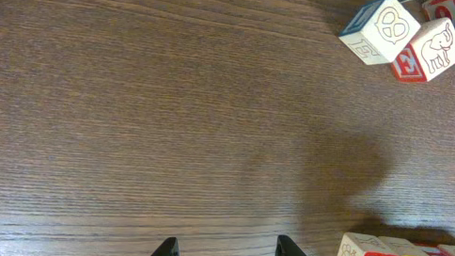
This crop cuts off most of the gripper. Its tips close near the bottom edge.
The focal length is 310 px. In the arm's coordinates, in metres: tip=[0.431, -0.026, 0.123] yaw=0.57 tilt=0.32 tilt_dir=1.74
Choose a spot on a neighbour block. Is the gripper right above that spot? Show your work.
Neighbour block: pixel (381, 30)
Going straight down, the gripper lands at: (206, 161)
Error right in the image ≈ 0.108 m
Error up in the image ≈ 0.089 m
Image right, in the arm's axes = (cos(yaw), sin(yaw)) = (cos(0.57), sin(0.57)) = (0.842, 0.540)
Image up, in the arm's axes = (-sin(yaw), cos(yaw)) = (-0.540, 0.842)
Move = error right · image right + error up · image up = 0.108 · (0.842, 0.540) + 0.089 · (-0.540, 0.842) = (0.043, 0.133) m
New position = tip + move = (0.431, -0.026) + (0.043, 0.133) = (0.474, 0.107) m
Length of the move = √(0.043² + 0.133²) = 0.140 m
Lined up (within 0.02 m)? 0.140 ≥ 0.02, so no
